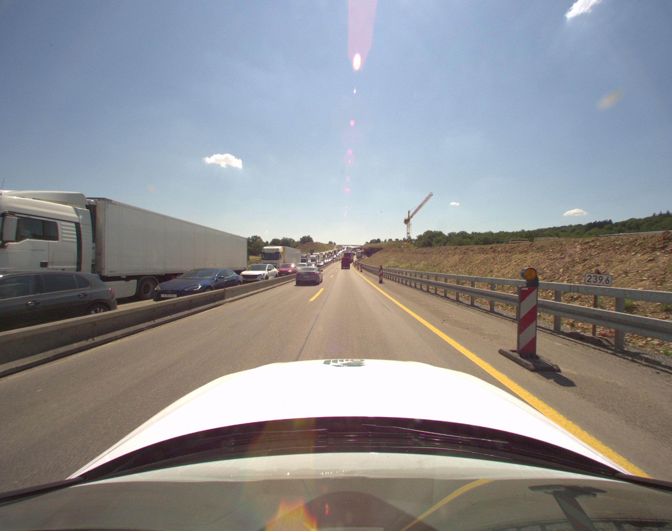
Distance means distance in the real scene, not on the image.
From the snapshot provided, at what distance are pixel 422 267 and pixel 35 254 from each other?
33.9m

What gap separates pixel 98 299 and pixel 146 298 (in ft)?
19.7

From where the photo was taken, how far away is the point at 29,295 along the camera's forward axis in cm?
496

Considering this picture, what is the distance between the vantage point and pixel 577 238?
1592 cm

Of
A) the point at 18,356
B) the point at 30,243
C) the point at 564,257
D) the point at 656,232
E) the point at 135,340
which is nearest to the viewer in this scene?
the point at 18,356

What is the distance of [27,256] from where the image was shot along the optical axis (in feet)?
22.9

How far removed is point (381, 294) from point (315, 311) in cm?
558

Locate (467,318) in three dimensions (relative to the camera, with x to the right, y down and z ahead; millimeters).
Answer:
(3621, 1536, 7196)

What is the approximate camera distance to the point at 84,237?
28.0 feet

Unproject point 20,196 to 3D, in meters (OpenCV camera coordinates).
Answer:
(-9.39, -1.95, 7.37)

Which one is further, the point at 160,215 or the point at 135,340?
the point at 160,215

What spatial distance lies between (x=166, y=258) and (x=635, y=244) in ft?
73.3

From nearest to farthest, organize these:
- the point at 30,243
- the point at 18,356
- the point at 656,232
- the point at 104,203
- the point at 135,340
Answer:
the point at 18,356 → the point at 135,340 → the point at 30,243 → the point at 104,203 → the point at 656,232

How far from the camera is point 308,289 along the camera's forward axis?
16.0 meters

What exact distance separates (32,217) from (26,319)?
452 centimetres

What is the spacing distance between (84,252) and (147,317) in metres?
4.93

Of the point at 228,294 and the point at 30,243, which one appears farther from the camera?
the point at 228,294

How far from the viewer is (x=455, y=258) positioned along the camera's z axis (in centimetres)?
2930

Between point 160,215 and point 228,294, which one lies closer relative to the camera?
point 228,294

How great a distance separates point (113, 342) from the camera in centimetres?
508

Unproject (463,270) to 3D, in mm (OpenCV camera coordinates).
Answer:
(11645, 645, 23827)

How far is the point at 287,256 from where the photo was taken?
36.8m

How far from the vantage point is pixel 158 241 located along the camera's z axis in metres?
11.7
